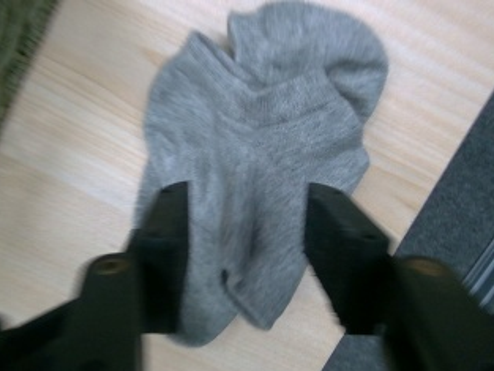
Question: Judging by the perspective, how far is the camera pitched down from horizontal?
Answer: 80 deg

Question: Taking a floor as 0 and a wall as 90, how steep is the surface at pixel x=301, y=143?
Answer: 5 deg

